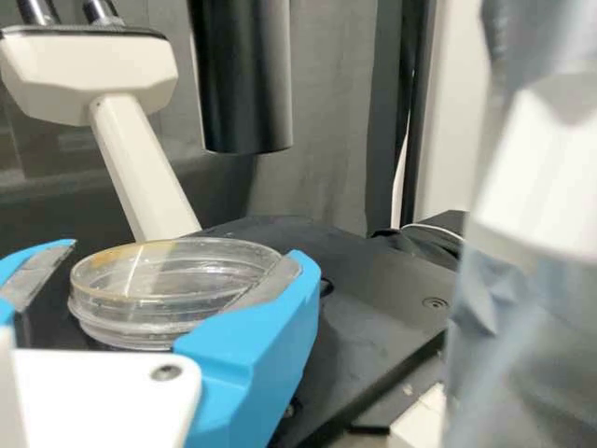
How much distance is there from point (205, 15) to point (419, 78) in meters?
0.73

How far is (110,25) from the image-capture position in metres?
0.34

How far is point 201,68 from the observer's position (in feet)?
0.53

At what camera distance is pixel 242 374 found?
0.231ft

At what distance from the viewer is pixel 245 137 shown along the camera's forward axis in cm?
16.6

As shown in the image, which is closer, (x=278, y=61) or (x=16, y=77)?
(x=278, y=61)

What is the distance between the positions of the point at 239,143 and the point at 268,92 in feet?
0.07

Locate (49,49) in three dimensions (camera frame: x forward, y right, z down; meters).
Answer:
(0.286, -0.169, -0.118)

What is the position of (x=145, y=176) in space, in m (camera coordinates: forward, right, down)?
(0.294, -0.106, -0.032)

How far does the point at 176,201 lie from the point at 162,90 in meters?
0.11

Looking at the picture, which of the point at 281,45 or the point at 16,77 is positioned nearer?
the point at 281,45

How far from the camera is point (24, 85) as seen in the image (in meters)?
0.28

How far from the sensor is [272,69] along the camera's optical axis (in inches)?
6.33

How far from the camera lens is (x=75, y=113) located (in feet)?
1.02

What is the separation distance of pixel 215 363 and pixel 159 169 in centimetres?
25.4

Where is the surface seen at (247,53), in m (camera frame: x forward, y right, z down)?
(0.155, -0.019, -0.062)

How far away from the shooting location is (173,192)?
0.986 feet

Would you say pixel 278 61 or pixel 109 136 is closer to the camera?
pixel 278 61

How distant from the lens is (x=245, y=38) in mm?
154

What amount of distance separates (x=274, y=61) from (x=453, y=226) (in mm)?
568

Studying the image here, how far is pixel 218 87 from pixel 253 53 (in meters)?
0.02
